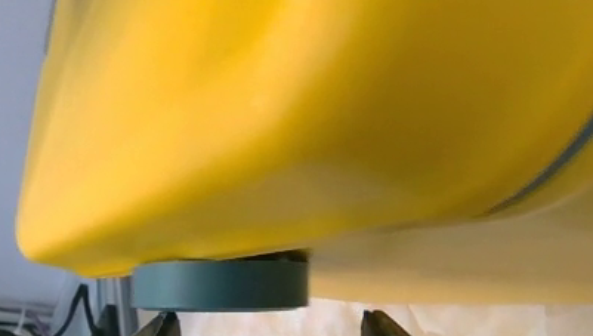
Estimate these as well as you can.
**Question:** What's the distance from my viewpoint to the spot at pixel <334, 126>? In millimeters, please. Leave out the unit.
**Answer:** 60

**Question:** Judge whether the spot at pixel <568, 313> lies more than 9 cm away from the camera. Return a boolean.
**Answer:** True

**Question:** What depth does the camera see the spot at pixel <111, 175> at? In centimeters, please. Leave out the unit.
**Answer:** 11.5

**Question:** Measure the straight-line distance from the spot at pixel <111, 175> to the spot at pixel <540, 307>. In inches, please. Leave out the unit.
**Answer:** 6.1

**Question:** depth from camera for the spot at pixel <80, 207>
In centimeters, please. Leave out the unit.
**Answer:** 13.2

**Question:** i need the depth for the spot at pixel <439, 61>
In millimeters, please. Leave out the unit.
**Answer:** 56

